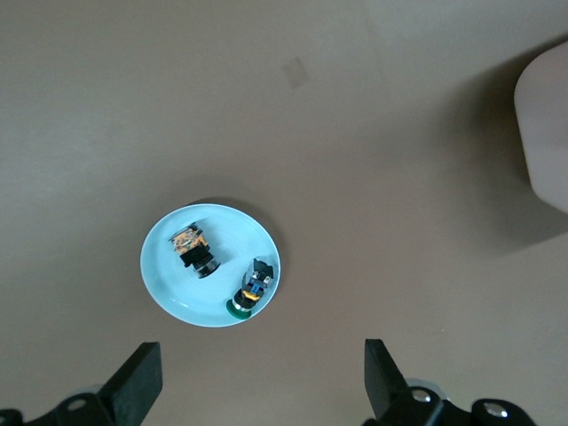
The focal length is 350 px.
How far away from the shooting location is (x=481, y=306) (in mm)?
515

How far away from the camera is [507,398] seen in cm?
57.8

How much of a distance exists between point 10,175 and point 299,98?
37.2cm

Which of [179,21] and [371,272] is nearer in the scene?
[179,21]

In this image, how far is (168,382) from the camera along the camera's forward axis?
54.4 centimetres

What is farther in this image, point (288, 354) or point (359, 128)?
point (288, 354)

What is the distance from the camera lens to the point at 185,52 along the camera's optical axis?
1.267 feet

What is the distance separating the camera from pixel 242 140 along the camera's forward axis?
42.2 cm

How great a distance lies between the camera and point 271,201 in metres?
0.450

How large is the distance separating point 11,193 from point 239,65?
0.331 m

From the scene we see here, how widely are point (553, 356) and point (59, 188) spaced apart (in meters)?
0.774

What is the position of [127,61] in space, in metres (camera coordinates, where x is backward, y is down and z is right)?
(-0.387, -0.176, -0.181)

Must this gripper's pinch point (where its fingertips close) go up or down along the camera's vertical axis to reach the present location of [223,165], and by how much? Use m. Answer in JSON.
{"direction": "up", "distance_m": 0.127}

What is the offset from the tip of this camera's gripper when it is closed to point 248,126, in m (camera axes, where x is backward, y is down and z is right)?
(-0.252, -0.172, -0.037)

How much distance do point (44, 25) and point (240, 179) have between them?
0.269 m

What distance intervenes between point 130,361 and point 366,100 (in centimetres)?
37.5

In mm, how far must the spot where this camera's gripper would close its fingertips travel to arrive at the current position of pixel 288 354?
399

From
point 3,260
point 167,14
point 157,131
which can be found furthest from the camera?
point 3,260

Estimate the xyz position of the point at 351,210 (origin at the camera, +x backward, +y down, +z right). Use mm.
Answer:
(-457, -8, 85)

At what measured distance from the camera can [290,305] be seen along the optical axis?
0.504m

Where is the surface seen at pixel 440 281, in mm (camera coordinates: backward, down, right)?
(-498, 95, 224)

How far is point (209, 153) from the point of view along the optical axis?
0.426m

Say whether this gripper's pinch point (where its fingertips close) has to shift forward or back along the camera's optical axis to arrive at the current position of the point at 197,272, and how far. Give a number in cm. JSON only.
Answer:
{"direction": "forward", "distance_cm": 27.8}

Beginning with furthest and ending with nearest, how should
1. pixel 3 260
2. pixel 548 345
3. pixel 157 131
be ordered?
pixel 548 345, pixel 3 260, pixel 157 131

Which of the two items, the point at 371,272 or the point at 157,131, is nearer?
the point at 157,131

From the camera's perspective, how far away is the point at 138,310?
49.8cm

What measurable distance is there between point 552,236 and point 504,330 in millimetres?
162
